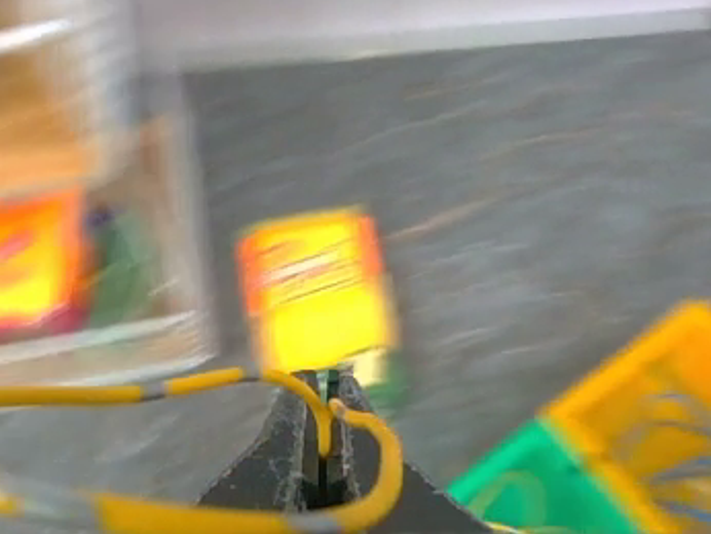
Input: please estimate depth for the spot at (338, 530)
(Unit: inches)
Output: approx. 3.1in
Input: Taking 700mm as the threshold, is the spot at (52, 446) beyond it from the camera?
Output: nope
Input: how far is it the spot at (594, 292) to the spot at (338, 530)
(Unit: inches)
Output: approx. 19.9in
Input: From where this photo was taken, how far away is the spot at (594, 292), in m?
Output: approx. 0.556m
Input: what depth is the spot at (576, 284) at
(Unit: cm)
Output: approx. 55.9cm
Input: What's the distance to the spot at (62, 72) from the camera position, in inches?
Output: approx. 12.5in
